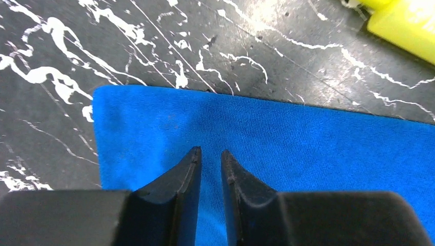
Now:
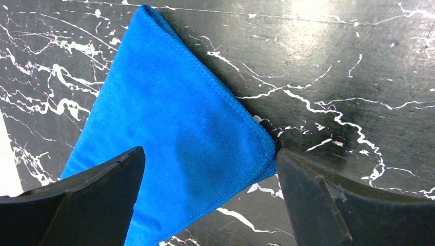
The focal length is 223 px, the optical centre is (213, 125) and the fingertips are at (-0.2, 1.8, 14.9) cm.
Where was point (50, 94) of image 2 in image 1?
[22, 49]
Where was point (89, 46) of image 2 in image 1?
[135, 29]
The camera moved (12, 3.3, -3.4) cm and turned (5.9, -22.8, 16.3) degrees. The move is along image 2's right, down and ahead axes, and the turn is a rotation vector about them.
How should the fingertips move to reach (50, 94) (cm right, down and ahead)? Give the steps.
In image 1: (22, 49)
Lens distortion: small
With the camera's turn undone = (22, 49) rotated by (-5.9, 22.8, -16.3) degrees = (135, 120)
Parallax in x = 135 - 50 = 85 px
Pixels from centre = 135 - 213 = -78 px
Depth = (focal length * move right - pixels from centre * move ahead) / parallax = (223 * 12 - (-78) * (-3.4)) / 85 = (2676 - 265.2) / 85 = 2410.8 / 85 = 28.4 cm
Right of the camera: about -21.2 cm
Down from the camera: about -4.0 cm
Offset = (right, down, depth) - fingertips = (-21.2, -4.0, 28.4) - (-0.2, 1.8, 14.9) = (-21.0, -5.8, 13.5) cm
Between the fingers? no
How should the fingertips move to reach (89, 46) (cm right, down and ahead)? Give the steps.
In image 1: (135, 29)
Lens distortion: small
With the camera's turn undone = (135, 29) rotated by (-5.9, 22.8, -16.3) degrees = (209, 72)
Parallax in x = 209 - 89 = 120 px
Pixels from centre = 209 - 213 = -4 px
Depth = (focal length * move right - pixels from centre * move ahead) / parallax = (223 * 12 - (-4) * (-3.4)) / 120 = (2676 - 13.6) / 120 = 2662.4 / 120 = 22.2 cm
Right of the camera: about -12.6 cm
Down from the camera: about -7.9 cm
Offset = (right, down, depth) - fingertips = (-12.6, -7.9, 22.2) - (-0.2, 1.8, 14.9) = (-12.4, -9.7, 7.3) cm
Between the fingers? no
